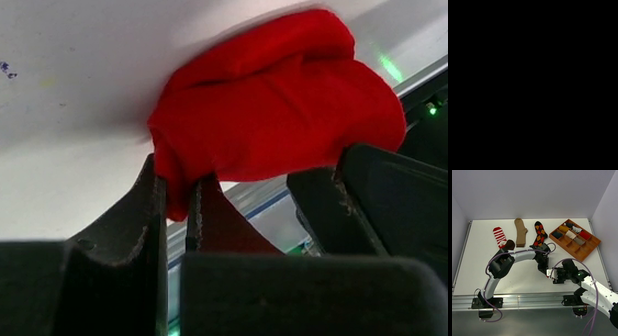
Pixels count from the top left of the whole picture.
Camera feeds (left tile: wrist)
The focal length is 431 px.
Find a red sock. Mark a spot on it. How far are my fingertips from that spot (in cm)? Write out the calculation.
Where the fingertips would meet: pixel (185, 166), depth: about 14.9 cm
Red sock: pixel (276, 106), depth: about 13.3 cm
Ahead = object depth - fingertip depth = 13.3 - 14.9 = -1.6 cm
Right of the fingertips: about 2.9 cm
Down from the fingertips: about -2.0 cm
Distance = sqrt(ahead^2 + right^2 + down^2) = sqrt((-1.6)^2 + 2.9^2 + (-2.0)^2) = 3.9 cm
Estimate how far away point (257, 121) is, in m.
0.13
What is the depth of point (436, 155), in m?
0.31
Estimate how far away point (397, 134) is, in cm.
14.6
